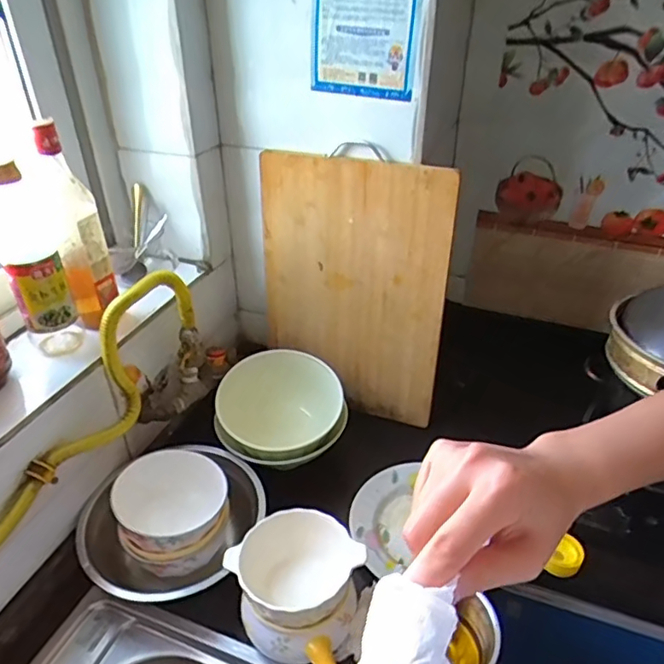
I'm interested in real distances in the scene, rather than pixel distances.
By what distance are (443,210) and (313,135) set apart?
0.24m

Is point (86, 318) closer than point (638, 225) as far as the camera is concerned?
Yes

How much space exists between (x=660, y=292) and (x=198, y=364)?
73.9 cm

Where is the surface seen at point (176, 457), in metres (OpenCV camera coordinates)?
(-0.210, 0.170, 0.753)

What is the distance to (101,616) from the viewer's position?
694 millimetres

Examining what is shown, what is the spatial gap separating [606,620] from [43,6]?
1.11m

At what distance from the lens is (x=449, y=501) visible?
0.27m

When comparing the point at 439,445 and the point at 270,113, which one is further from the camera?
the point at 270,113

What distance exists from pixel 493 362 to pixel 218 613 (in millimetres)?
743

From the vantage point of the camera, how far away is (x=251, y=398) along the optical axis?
0.93m

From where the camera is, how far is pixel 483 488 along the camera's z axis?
10.43 inches

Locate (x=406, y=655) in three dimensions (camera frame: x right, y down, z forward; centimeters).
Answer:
(3.0, 12.9, 22.2)

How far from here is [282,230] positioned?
2.933ft

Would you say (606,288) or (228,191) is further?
(606,288)

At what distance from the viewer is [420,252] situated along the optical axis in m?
0.83

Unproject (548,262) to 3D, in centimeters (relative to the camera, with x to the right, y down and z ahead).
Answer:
(43.4, -13.9, 112.1)

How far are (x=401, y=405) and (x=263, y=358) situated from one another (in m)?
0.26

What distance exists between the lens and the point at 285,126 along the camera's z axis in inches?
34.39

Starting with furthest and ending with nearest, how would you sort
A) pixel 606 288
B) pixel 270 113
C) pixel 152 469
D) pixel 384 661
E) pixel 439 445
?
pixel 606 288
pixel 270 113
pixel 152 469
pixel 439 445
pixel 384 661

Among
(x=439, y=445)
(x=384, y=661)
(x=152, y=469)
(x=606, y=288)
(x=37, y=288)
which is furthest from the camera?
(x=606, y=288)

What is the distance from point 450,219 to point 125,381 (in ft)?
1.60

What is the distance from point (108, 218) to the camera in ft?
2.90

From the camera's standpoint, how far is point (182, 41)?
74.7 centimetres
